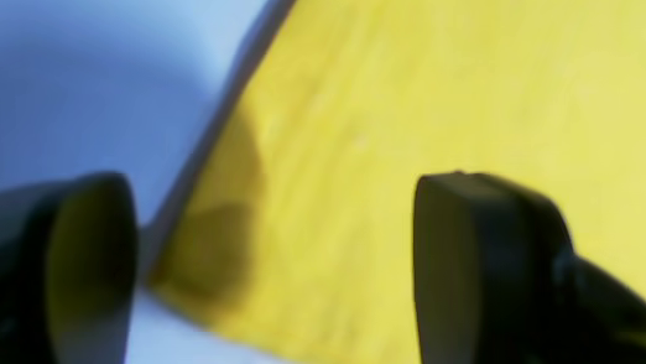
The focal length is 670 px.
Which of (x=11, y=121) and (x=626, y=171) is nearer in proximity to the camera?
(x=11, y=121)

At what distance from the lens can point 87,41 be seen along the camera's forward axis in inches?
5.02

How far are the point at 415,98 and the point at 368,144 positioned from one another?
22 millimetres

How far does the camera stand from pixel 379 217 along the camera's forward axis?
16.3cm

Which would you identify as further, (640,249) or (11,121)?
(640,249)

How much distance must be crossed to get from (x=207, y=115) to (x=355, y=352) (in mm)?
63

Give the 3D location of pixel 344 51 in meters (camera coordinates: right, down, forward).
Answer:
(0.005, -0.031, 0.165)

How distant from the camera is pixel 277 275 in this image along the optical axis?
144mm

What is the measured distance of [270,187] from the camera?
0.146 metres

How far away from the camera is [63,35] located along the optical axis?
125 millimetres

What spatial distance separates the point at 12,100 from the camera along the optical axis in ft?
0.385

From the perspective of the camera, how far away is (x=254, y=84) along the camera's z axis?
14.8 centimetres

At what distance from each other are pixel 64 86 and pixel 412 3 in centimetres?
9.6

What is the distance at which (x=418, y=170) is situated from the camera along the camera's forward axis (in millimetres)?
173

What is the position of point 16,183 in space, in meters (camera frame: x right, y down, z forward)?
(-0.054, 0.000, 0.115)

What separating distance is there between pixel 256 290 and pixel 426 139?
64mm

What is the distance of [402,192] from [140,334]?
2.94 inches

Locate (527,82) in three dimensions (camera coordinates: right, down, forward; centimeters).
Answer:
(6.0, -2.9, 20.6)

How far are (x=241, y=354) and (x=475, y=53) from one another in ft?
0.359

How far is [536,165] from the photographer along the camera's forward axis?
0.665 feet
